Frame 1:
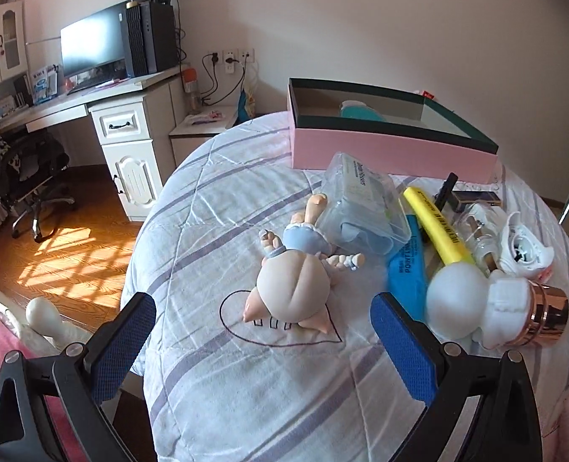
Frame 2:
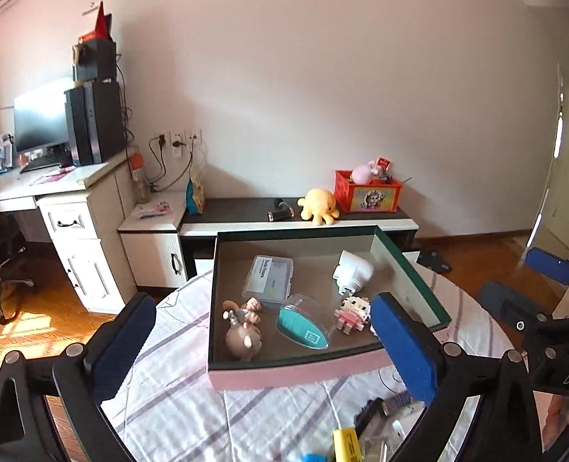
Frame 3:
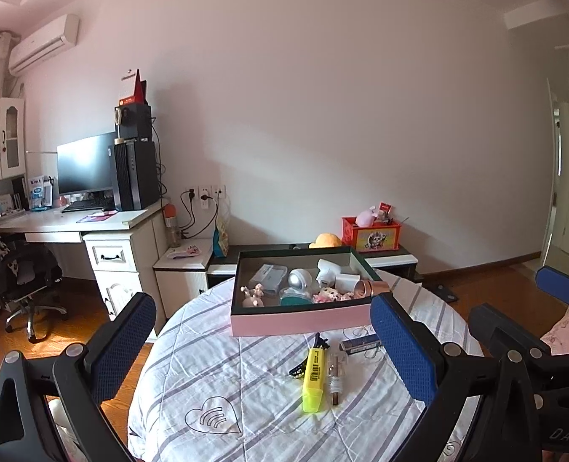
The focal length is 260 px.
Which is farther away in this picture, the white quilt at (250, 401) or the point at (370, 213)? The point at (370, 213) sits farther back.
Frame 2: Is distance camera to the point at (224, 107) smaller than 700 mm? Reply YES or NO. NO
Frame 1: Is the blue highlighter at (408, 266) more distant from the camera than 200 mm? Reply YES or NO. NO
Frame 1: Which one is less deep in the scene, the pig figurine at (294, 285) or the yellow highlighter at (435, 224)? Pretty sure it's the pig figurine.
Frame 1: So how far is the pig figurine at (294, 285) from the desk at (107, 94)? About 1136 mm, straight-line.
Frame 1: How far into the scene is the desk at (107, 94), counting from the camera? Close to 772 mm.
